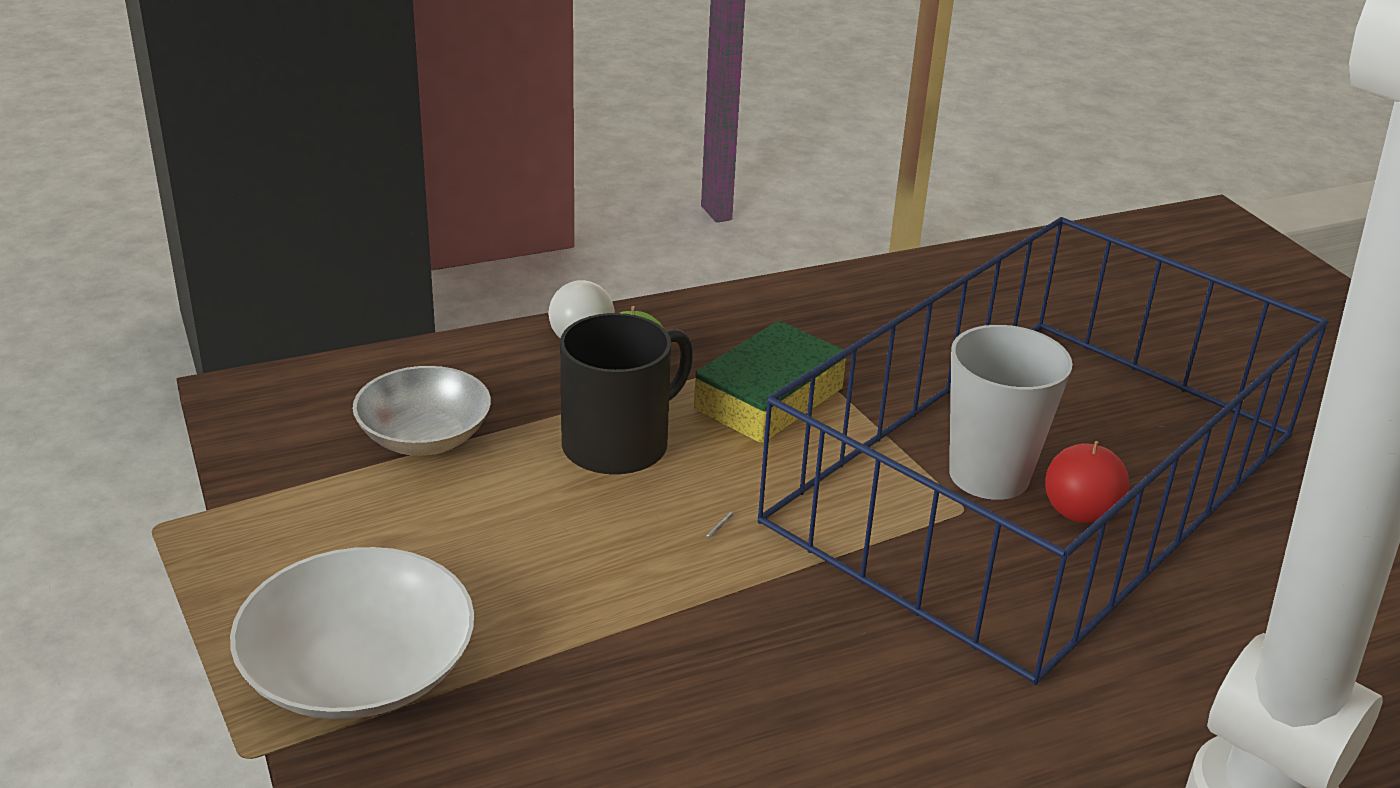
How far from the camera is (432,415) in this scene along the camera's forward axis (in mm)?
1199

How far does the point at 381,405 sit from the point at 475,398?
0.074m

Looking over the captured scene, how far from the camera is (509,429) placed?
119.5 cm

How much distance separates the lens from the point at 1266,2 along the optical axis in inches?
189.16

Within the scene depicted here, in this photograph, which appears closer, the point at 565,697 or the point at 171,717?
the point at 565,697

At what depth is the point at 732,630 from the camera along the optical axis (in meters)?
1.014

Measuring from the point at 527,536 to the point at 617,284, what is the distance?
6.814 feet

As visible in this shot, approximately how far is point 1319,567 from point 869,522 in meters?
0.349

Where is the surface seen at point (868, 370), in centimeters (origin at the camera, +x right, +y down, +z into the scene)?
(14.5, -2.0, 129.0)

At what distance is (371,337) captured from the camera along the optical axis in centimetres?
260.2

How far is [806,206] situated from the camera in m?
3.470

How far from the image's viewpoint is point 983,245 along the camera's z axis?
1490 mm

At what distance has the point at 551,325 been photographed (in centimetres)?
128.9

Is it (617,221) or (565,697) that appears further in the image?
(617,221)

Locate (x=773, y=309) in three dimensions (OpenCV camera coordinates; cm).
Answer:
(6.7, -7.7, 136.9)

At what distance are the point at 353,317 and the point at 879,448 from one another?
156.8 centimetres

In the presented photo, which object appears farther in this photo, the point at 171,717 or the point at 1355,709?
the point at 171,717

